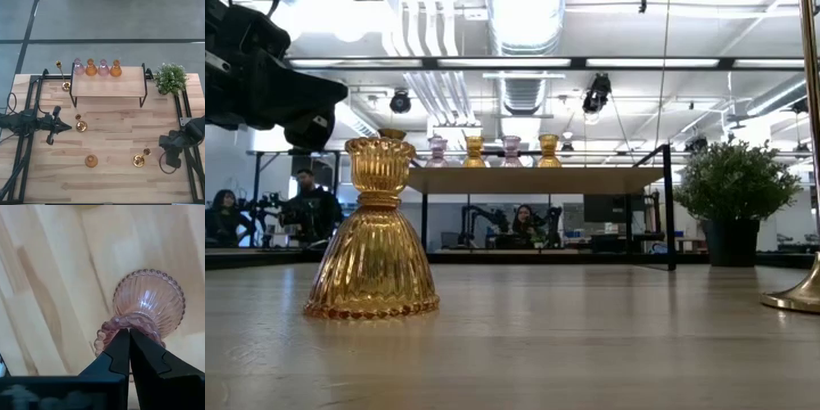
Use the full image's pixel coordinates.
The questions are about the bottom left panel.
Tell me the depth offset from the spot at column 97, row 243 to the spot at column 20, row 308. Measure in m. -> roughly 0.056 m
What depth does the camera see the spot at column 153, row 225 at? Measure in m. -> roughly 0.155 m
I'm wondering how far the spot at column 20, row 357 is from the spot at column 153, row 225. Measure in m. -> roughly 0.230 m
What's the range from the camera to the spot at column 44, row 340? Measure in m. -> roughly 0.233 m
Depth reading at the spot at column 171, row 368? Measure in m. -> roughly 0.060 m
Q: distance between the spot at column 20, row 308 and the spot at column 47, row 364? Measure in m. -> roughly 0.079 m
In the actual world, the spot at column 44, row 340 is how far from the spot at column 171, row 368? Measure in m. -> roughly 0.198 m
